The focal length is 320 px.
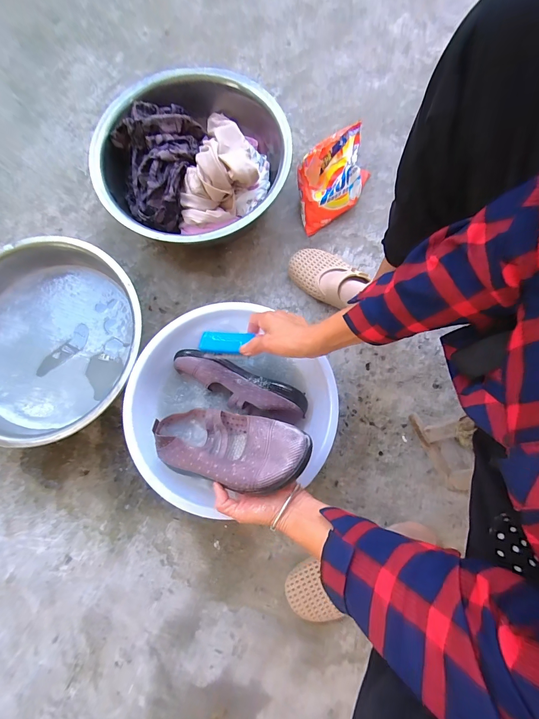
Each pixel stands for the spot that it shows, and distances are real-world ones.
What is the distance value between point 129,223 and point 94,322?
0.661 feet

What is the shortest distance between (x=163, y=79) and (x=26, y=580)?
103.4 cm

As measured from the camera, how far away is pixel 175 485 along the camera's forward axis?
49.8 centimetres

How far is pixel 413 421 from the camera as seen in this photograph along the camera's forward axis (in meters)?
0.589

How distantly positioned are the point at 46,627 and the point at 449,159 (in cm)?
86.1

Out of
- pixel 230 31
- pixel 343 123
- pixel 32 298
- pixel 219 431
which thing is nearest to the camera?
pixel 219 431

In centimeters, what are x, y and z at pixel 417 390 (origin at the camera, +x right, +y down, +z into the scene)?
(28.6, 6.0, 62.4)

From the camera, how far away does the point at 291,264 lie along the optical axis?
667mm

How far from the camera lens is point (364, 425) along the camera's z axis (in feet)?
2.007

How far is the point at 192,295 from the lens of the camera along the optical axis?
2.303ft

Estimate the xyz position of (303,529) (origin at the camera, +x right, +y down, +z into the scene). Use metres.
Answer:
(0.039, 0.196, 0.371)

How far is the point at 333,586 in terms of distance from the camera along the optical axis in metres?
0.311

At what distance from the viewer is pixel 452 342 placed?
392 mm

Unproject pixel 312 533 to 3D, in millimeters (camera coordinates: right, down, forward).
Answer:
(48, 195, 362)

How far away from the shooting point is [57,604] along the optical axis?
54.1cm

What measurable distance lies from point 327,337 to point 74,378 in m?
0.495

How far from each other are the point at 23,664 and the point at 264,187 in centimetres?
94.5

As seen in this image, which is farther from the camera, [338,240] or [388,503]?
[338,240]

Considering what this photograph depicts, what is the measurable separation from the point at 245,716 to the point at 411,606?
1.495 feet

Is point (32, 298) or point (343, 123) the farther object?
point (343, 123)

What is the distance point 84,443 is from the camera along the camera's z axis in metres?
0.634

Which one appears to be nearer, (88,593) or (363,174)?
(88,593)

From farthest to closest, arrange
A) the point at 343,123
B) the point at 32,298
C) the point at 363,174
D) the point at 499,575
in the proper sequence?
1. the point at 343,123
2. the point at 363,174
3. the point at 32,298
4. the point at 499,575
